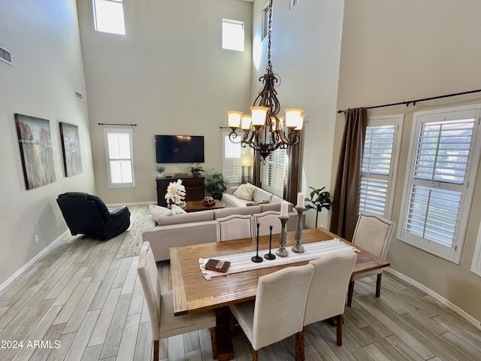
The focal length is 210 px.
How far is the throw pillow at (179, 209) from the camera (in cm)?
342.8
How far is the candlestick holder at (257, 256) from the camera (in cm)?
194.5
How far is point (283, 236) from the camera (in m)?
2.033
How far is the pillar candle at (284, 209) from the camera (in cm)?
186.7
